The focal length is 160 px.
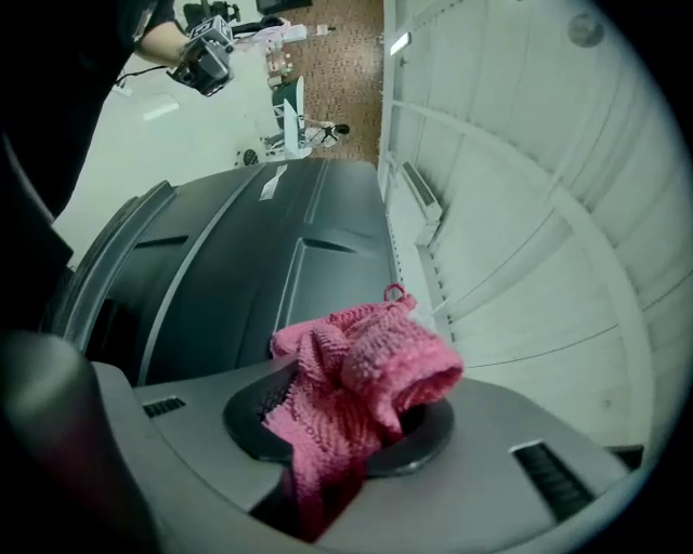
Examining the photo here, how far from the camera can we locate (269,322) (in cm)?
11.8

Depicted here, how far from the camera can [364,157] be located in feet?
13.094

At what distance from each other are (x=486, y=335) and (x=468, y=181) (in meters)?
1.585

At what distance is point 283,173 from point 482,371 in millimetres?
2013

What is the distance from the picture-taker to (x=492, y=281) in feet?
3.815

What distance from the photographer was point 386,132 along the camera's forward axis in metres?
3.307

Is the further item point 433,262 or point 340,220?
point 433,262

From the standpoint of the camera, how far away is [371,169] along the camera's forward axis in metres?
0.318

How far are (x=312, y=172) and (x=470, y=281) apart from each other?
1.873 metres

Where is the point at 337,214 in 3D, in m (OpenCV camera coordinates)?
(-0.007, -0.076, 0.198)

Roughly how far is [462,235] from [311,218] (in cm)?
200.3

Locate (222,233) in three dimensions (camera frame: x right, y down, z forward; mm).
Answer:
(-138, -49, 161)

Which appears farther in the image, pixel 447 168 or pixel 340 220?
pixel 447 168

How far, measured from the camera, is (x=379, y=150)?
12.332ft

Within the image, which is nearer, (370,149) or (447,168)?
(447,168)

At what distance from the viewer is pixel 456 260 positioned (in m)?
1.730

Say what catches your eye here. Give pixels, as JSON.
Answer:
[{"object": "cloth", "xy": [368, 372]}]

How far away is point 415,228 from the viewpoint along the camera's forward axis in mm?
2250
